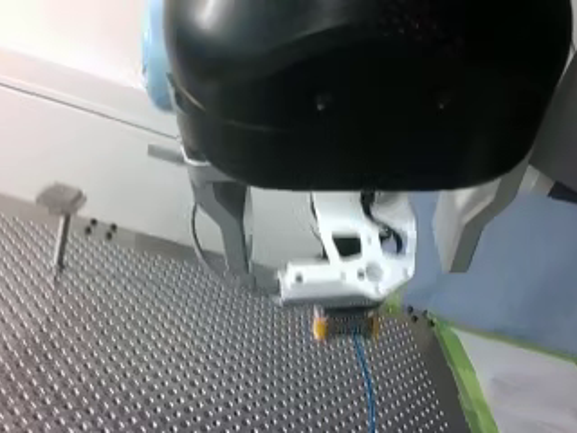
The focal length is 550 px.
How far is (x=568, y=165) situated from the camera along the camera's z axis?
1251mm

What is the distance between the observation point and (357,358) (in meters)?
0.736

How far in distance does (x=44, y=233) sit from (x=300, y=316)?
377 millimetres

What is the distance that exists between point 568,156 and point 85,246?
41.39 inches

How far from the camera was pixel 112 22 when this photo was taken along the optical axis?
1181 millimetres

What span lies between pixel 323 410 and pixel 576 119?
37.48 inches

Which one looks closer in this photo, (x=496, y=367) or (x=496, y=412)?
(x=496, y=412)

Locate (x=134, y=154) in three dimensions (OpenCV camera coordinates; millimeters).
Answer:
(-355, -143, 1283)

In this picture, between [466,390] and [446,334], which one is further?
[446,334]

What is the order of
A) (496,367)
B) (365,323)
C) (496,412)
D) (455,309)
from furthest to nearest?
(455,309)
(496,367)
(496,412)
(365,323)

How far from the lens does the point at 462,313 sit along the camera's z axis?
3.343 ft

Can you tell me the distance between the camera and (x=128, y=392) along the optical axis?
556mm

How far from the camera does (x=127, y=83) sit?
4.027ft

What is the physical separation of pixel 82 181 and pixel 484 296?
927mm

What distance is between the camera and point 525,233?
120.3 centimetres

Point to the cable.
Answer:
(368, 383)

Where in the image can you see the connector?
(345,322)

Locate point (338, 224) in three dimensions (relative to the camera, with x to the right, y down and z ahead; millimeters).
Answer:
(37, 6, 406)

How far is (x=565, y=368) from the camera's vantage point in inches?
36.12
